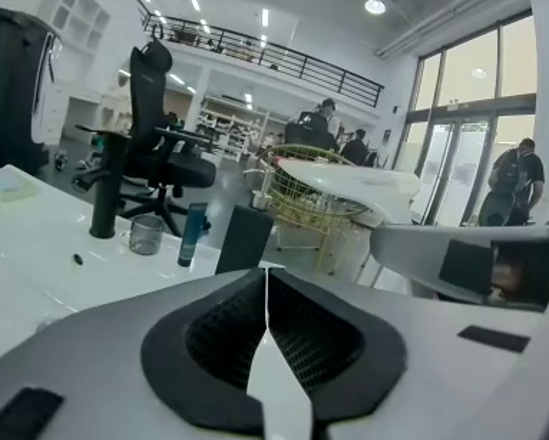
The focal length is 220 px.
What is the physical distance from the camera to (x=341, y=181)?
0.138 meters

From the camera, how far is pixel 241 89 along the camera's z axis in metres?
4.813

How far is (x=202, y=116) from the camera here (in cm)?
465.0

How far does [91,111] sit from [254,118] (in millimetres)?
3730

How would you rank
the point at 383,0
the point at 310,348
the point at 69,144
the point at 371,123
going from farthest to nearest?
1. the point at 371,123
2. the point at 383,0
3. the point at 69,144
4. the point at 310,348

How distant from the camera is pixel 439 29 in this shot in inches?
112.08

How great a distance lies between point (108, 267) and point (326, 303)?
1.093ft

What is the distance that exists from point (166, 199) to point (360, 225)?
50.79 inches

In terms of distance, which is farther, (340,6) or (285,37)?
(285,37)

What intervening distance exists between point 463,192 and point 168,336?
460.5 cm

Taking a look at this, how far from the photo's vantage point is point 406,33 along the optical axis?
3.411 m

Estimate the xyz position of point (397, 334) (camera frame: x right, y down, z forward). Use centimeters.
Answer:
(3.6, 3.6, 6.0)

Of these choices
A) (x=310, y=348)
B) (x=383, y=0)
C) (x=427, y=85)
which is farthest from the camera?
(x=427, y=85)

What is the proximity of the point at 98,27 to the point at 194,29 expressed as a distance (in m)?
3.536

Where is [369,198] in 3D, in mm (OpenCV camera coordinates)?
(63, -12, 139)

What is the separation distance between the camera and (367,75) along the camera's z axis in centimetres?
469.5

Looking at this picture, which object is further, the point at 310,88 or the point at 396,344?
the point at 310,88

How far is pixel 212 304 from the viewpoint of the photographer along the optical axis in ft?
0.261

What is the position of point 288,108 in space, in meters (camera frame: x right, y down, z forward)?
(0.398, -2.872, 5.049)

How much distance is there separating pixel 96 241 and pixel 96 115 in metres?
3.185

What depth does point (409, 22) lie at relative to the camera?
3326 mm

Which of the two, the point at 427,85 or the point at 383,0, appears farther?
the point at 427,85

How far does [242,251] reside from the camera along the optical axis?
0.328 metres
